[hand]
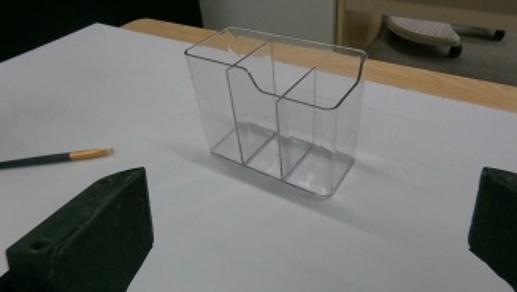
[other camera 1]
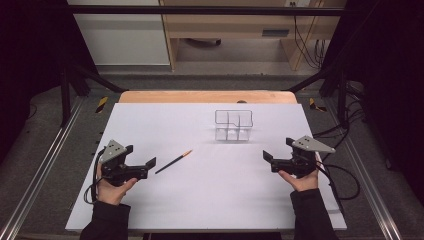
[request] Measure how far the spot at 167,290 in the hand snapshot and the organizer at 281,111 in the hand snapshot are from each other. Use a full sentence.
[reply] As the crow flies, the spot at 167,290 in the hand snapshot to the organizer at 281,111 in the hand snapshot is 14.1 cm.
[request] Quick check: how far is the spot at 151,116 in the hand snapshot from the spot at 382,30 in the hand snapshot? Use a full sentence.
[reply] From the spot at 151,116 in the hand snapshot to the spot at 382,30 in the hand snapshot it is 190.5 cm.
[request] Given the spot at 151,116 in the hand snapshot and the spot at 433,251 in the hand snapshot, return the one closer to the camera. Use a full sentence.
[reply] Looking at the spot at 151,116 in the hand snapshot and the spot at 433,251 in the hand snapshot, what sits nearer the lens is the spot at 433,251 in the hand snapshot.
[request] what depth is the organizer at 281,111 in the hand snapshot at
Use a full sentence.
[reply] The organizer at 281,111 in the hand snapshot has a depth from the camera of 24.2 cm.
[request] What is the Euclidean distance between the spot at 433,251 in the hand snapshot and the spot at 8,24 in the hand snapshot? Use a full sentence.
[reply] The direct distance between the spot at 433,251 in the hand snapshot and the spot at 8,24 in the hand snapshot works out to 132.7 cm.
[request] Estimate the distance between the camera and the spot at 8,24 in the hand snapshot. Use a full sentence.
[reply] As far as I can tell, the spot at 8,24 in the hand snapshot is 111.1 cm from the camera.
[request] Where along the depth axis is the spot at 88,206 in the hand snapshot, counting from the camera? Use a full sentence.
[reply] The camera is separated from the spot at 88,206 in the hand snapshot by 7.0 cm.
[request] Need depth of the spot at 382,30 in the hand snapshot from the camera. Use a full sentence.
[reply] Seen from the camera, the spot at 382,30 in the hand snapshot lies at a depth of 197.8 cm.
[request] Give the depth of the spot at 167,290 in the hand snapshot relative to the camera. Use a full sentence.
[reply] The photo places the spot at 167,290 in the hand snapshot at a depth of 22.4 cm.
